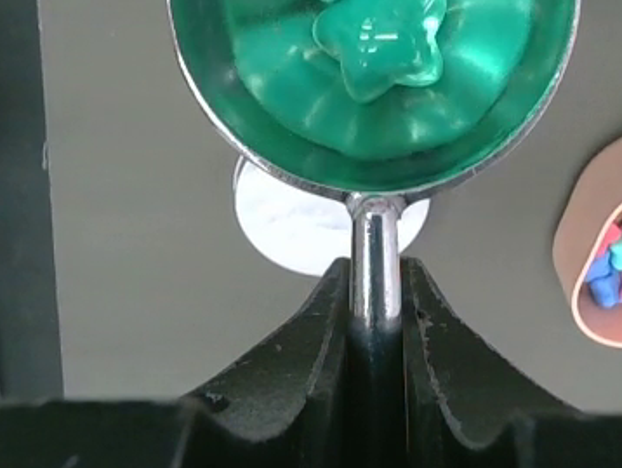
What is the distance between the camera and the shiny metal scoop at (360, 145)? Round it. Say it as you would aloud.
Eleven centimetres
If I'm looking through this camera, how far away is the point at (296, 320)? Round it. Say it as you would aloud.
Eleven centimetres
